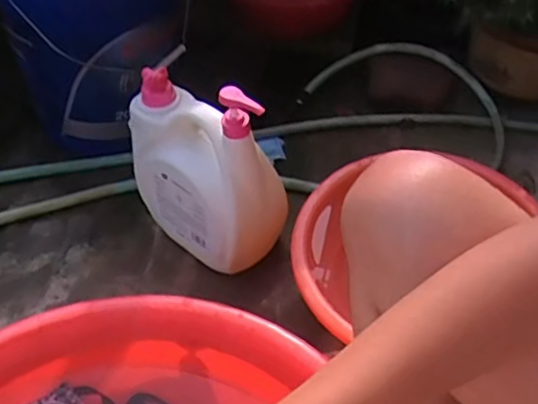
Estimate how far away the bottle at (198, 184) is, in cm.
83.7
